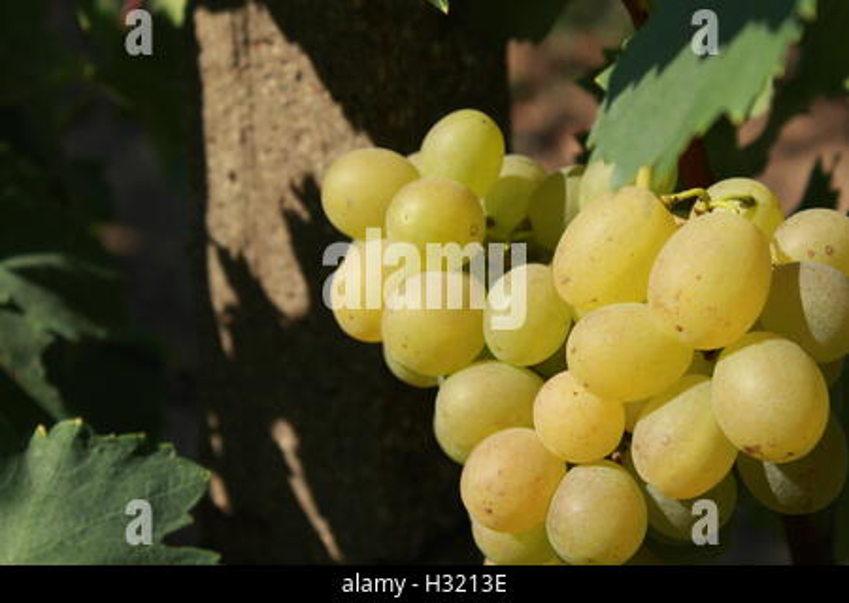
<question>Find the depth of the green grape at x=712, y=279. Give it in inches. No need to be exact.</question>
<answer>I'd say 11 in.</answer>
<question>Say how far the point at x=800, y=259 is from the green grape at x=712, y=279. Give it in inches. No need to be exact.</question>
<answer>I get 1 in.</answer>
<question>What's the as-the-crow-flies distance from the point at x=423, y=193 to the point at x=776, y=27 in inches? No need to be exact.</question>
<answer>My estimate is 3 in.</answer>
<question>What is the depth separation between the point at x=776, y=27 and the point at x=423, y=193, the farther of the two in inches? No need to be exact.</question>
<answer>Looks like 2 in.</answer>
<question>Is the point at x=800, y=259 more than 16 in from where the picture was taken? Answer yes or no.</question>
<answer>No</answer>
<question>At what distance from the camera does the point at x=712, y=31 appear in inches? No need to be exact.</question>
<answer>Roughly 11 in from the viewpoint.</answer>
